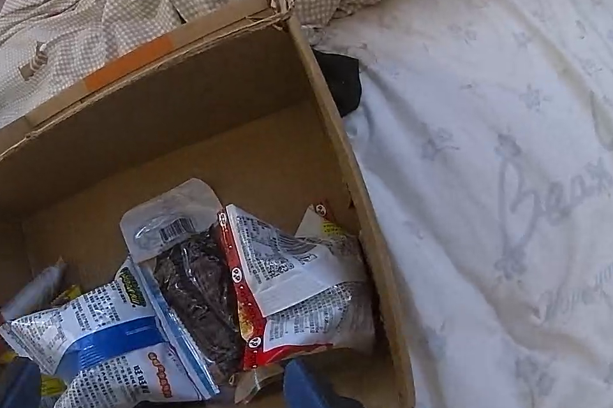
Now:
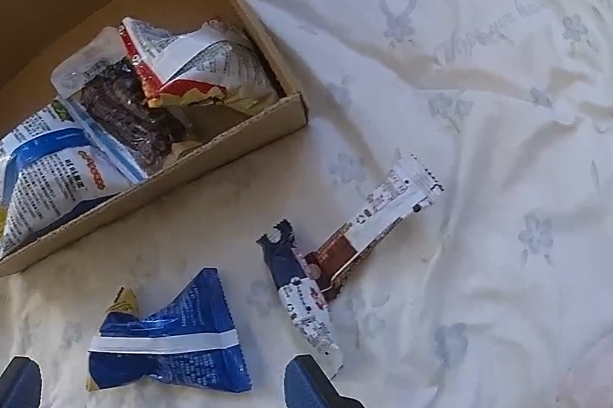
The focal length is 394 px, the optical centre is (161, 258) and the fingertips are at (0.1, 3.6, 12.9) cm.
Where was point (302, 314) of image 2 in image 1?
out of view
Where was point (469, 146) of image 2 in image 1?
out of view
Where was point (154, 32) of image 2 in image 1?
[261, 237]
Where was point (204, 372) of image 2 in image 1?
out of view
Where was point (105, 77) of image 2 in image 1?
[187, 250]
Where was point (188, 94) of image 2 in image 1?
[293, 354]
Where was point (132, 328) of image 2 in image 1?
out of view
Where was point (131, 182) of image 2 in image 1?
[200, 393]
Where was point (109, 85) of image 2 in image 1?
[190, 262]
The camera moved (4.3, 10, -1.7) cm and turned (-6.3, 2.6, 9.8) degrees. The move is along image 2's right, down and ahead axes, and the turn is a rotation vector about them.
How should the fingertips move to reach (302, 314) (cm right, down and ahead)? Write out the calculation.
Same point in image 1: out of view, so can't triangulate
Estimated depth: about 19.2 cm
Right of the camera: about 7.2 cm
Down from the camera: about 2.9 cm
Offset = (right, down, depth) - fingertips = (7.2, 2.9, 19.2) - (0.1, 3.6, 12.9) = (7.1, -0.7, 6.3) cm
Between the fingers? no
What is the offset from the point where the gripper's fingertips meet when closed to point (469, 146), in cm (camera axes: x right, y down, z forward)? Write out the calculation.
Same point in image 1: out of view, so can't triangulate
Estimated depth: about 15.8 cm
Right of the camera: about 16.6 cm
Down from the camera: about -6.0 cm
Offset = (right, down, depth) - fingertips = (16.6, -6.0, 15.8) - (0.1, 3.6, 12.9) = (16.5, -9.6, 2.9) cm
Between the fingers? no
